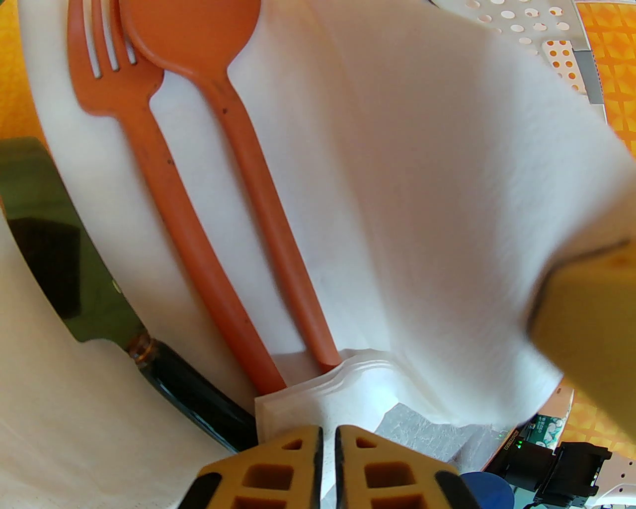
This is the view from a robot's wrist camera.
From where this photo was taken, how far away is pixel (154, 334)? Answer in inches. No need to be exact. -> 3 in
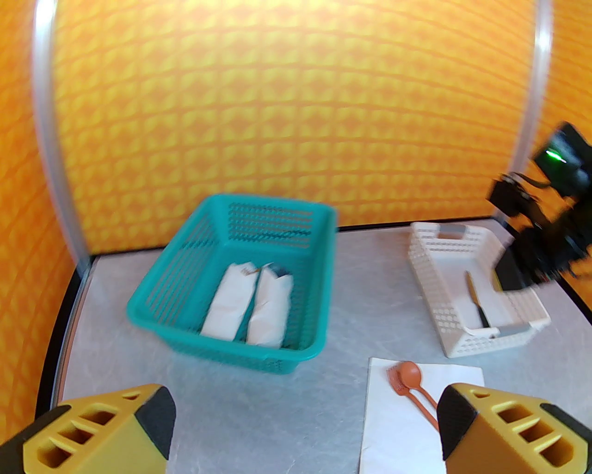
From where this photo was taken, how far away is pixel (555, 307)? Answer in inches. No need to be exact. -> 20 in
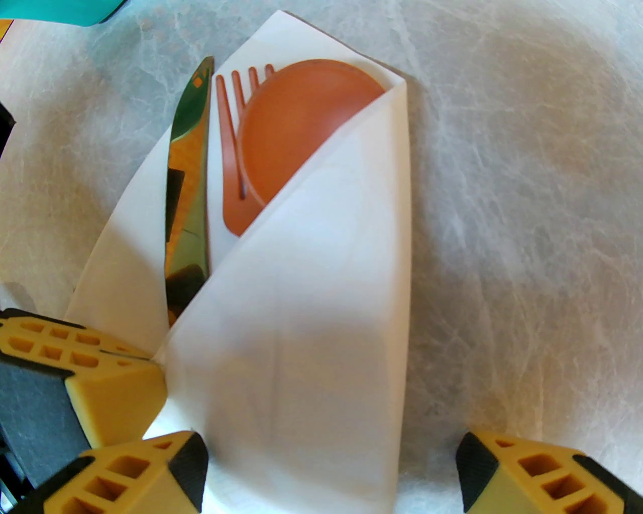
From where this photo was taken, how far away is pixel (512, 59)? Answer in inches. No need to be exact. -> 3 in
